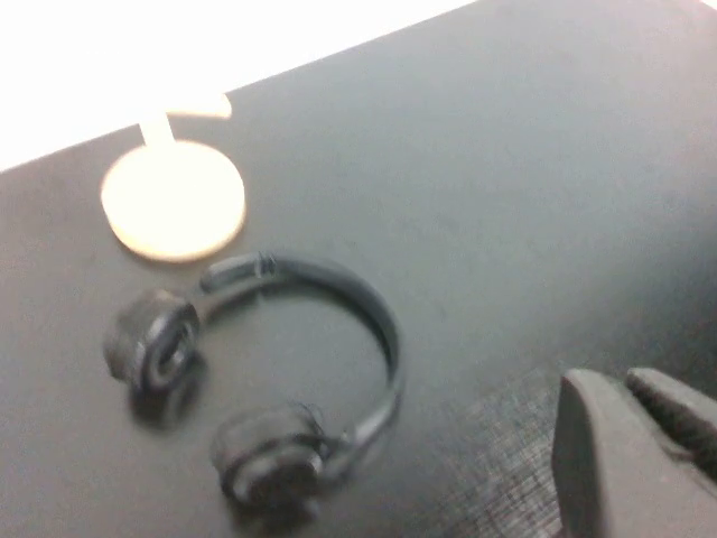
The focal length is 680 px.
1. Kindly provide the distance between the spot at pixel (654,438) and the spot at pixel (701,508). (in cm) Leave out the unit.
1.8
2. How much depth separates the spot at pixel (701,508) from the spot at pixel (631,425)? (in cm) Leave out the unit.
2.1
3. Pick the farther one: the spot at pixel (565,411) or the spot at pixel (541,469).
spot at pixel (541,469)
4. Straight-line distance, the spot at pixel (631,425) to the spot at pixel (541,469)? (in cm) Leave out the unit.
31.6
5. Checking: how far is the spot at pixel (654,438) from my camera right now? (in cm) Leave out the unit.
9.3
6. Can you tell how far the spot at pixel (631,487) is from the camera? (in cm) Leave out the unit.
8.0
7. How far is the spot at pixel (605,450) located from the spot at pixel (565,411)? (in cm) Leave out the unit.
2.3
8. For this image, determine the depth of the spot at pixel (605,450). (in cm) Leave out the unit.
9.0
